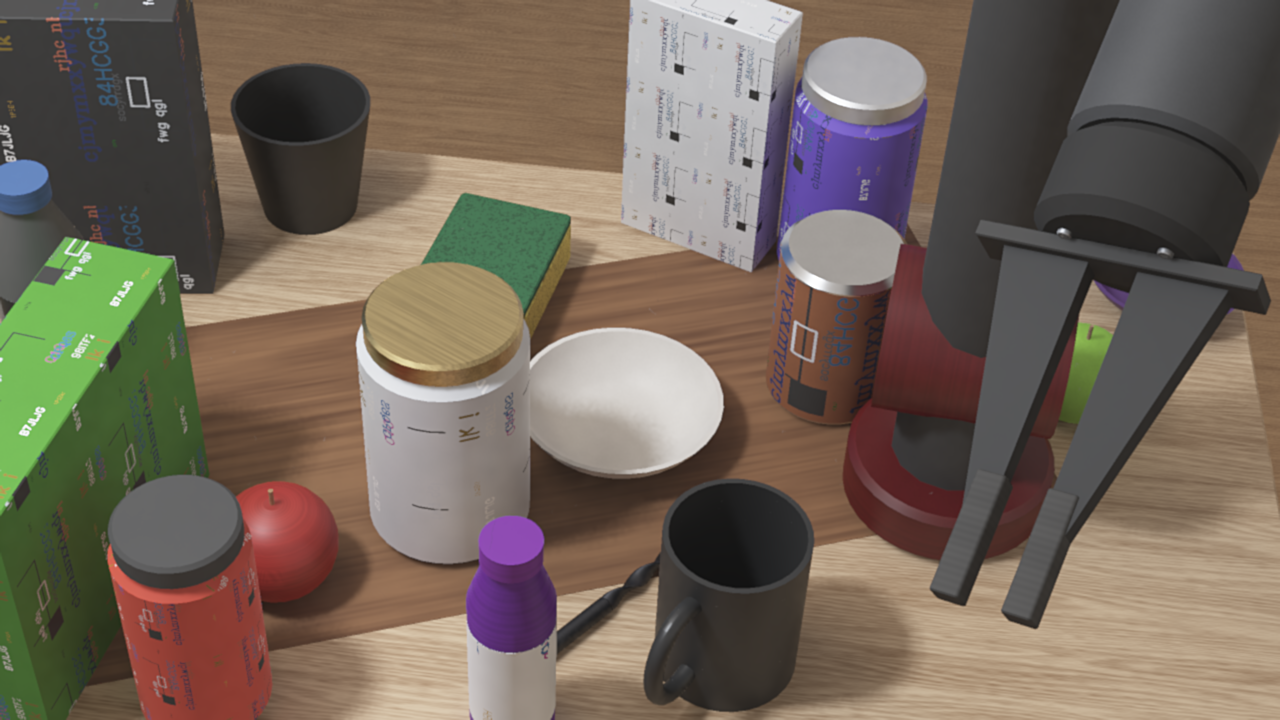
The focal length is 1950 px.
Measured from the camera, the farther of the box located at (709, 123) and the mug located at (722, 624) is the box.
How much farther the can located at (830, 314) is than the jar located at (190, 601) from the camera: 197 mm.
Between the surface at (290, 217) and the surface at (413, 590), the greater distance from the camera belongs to the surface at (290, 217).
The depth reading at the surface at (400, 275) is 1010 mm.
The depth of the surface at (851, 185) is 1171 mm.
